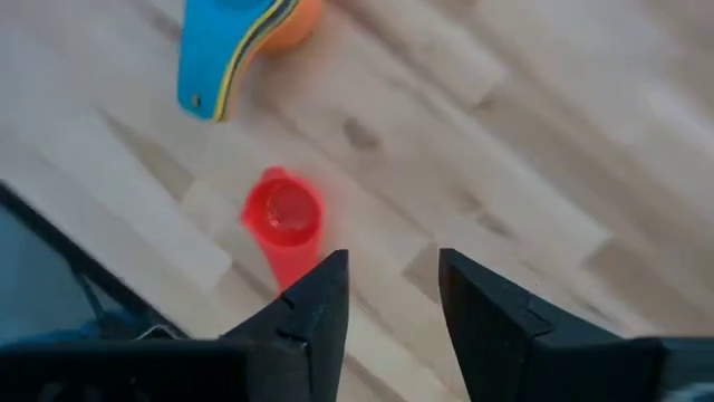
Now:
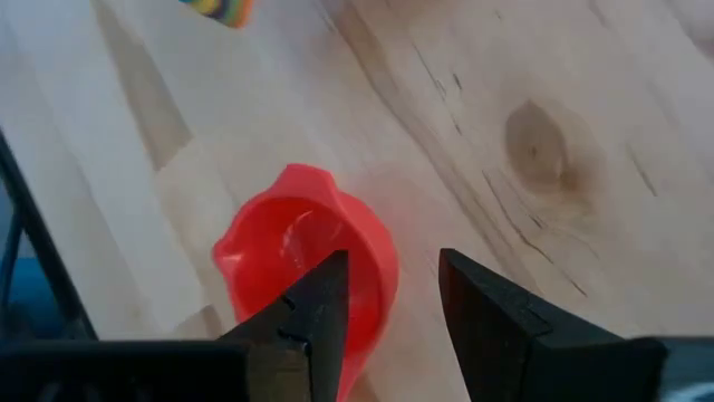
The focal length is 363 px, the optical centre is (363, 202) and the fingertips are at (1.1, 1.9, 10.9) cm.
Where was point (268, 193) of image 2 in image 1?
[260, 182]
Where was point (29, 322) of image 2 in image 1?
[120, 321]
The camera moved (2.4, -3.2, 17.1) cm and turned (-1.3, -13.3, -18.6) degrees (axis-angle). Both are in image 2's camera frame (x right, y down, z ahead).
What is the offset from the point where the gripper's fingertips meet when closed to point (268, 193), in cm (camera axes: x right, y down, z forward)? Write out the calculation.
Match in image 1: (260, 182)
Lens distortion: small
With the camera's turn undone = (260, 182) rotated by (1.3, 13.3, 18.6) degrees = (358, 157)
Disparity in x = 358 - 268 = 90 px
Pixels from centre = 358 - 363 = -5 px
Depth = (focal length × move right - pixels from centre × move ahead) / disparity = (363 × 2.4 - (-5) × 17.1) / 90 = (871.2 - (-85.5)) / 90 = 956.7 / 90 = 10.6 cm
Right of the camera = (x - centre x) × depth / focal length = (268 - 363) × 10.6 / 363 = -2.8 cm
Down from the camera = (y - centre y) × depth / focal length = (193 - 202) × 10.6 / 363 = -0.3 cm
Offset = (right, down, depth) - fingertips = (-2.8, -0.3, 10.6) - (1.1, 1.9, 10.9) = (-3.9, -2.2, -0.3) cm
Between the fingers? no
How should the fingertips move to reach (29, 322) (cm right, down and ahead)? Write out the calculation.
Match in image 1: (120, 321)
Lens distortion: small
With the camera's turn undone = (120, 321) rotated by (1.3, 13.3, 18.6) degrees = (207, 238)
Disparity in x = 207 - 29 = 178 px
Pixels from centre = 207 - 363 = -156 px
Depth = (focal length × move right - pixels from centre × move ahead) / disparity = (363 × 2.4 - (-156) × 17.1) / 178 = (871.2 - (-2667.6)) / 178 = 3538.8 / 178 = 19.9 cm
Right of the camera ≈ -18.6 cm
Down from the camera ≈ 6.7 cm
Offset = (right, down, depth) - fingertips = (-18.6, 6.7, 19.9) - (1.1, 1.9, 10.9) = (-19.7, 4.8, 9.0) cm
Between the fingers? no
